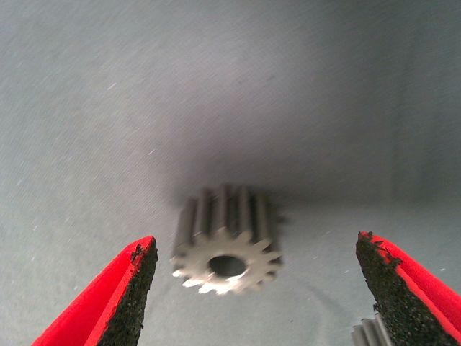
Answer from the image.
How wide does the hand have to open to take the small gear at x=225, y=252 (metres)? 0.033 metres
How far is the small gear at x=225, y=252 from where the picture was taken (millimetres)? 90 millimetres
